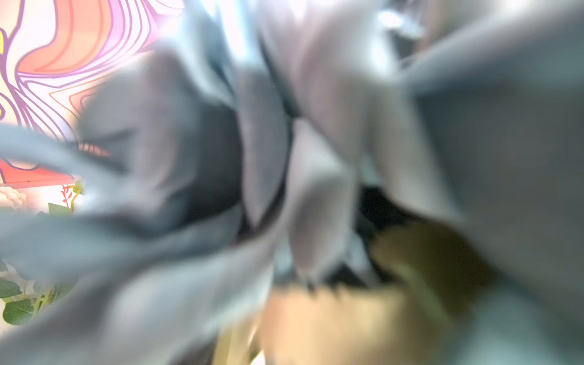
* **the point at (227, 350) z distance from camera:** 0.077 metres
* **camera range to the point at (225, 298):** 0.064 metres
* **Distance (the point at (96, 76), the point at (223, 335)):** 0.525 metres
